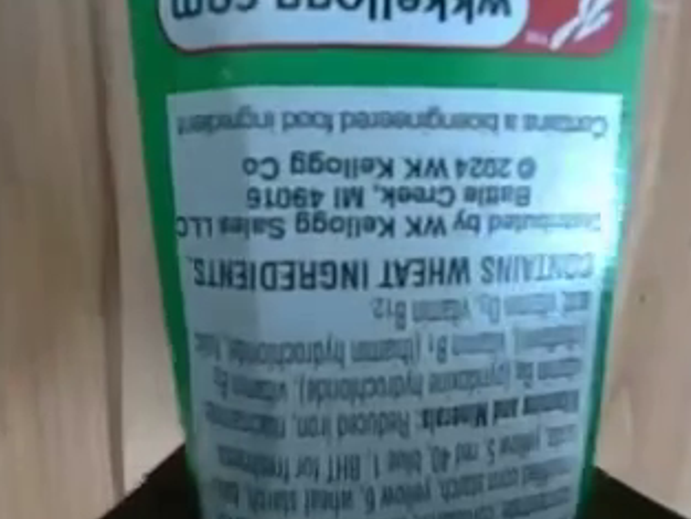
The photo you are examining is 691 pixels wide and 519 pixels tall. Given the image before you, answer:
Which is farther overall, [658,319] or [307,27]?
[658,319]

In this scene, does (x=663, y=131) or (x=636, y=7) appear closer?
(x=636, y=7)

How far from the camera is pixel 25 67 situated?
12.9cm

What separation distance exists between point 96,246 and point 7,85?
0.033 meters

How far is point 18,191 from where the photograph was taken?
5.23 inches

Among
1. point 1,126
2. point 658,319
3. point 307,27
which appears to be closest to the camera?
point 307,27

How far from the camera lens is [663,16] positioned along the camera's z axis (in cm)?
13.9

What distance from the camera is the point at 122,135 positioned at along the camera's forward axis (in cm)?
13.3

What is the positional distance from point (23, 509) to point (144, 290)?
0.186ft

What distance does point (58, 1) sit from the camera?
127mm

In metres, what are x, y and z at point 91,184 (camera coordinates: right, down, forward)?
(-0.049, -0.014, 0.134)

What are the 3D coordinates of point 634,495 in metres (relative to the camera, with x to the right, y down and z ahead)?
(0.029, 0.024, 0.072)

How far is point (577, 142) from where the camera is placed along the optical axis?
60 millimetres

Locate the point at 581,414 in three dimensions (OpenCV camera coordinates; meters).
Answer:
(0.021, 0.014, 0.063)

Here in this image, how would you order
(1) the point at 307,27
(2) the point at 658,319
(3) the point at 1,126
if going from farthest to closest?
(2) the point at 658,319, (3) the point at 1,126, (1) the point at 307,27

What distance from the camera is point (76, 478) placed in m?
0.146

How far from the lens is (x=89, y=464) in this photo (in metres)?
0.146

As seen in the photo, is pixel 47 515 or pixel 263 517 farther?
pixel 47 515

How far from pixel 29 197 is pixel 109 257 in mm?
19

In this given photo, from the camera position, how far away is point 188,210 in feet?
0.188
